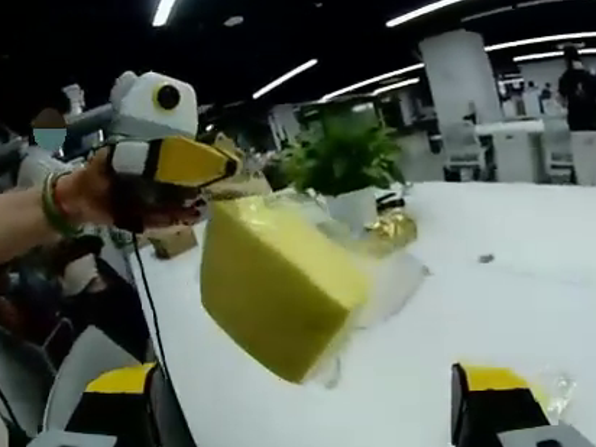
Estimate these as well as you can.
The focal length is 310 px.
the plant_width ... 19.5 centimetres
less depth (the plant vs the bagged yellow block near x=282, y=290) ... the bagged yellow block
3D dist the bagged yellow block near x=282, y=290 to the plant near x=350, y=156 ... 74.1 centimetres
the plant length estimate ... 36.6 centimetres
